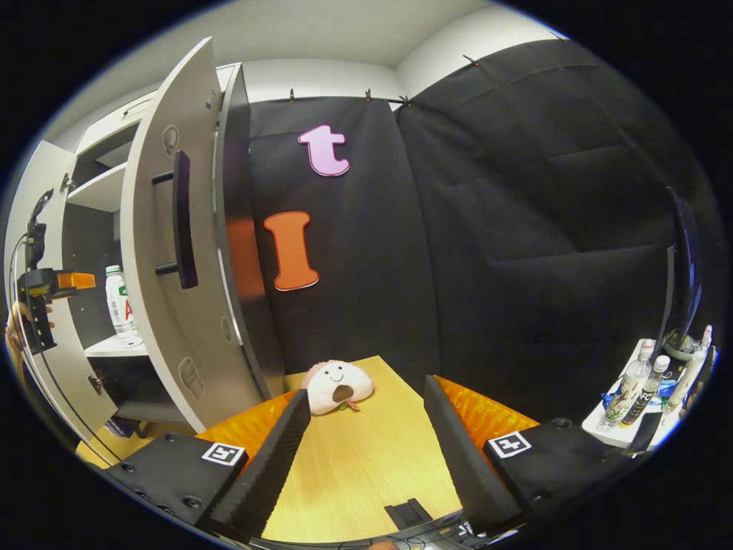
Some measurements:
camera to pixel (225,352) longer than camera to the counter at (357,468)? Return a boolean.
False
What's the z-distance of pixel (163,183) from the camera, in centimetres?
Roughly 19.0 centimetres
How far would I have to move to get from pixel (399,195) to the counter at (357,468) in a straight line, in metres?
Roughly 1.142 metres
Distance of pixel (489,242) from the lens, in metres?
Roughly 0.874 metres
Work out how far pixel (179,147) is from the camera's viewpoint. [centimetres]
Roughly 21.9 centimetres
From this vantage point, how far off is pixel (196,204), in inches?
Roughly 12.1 inches
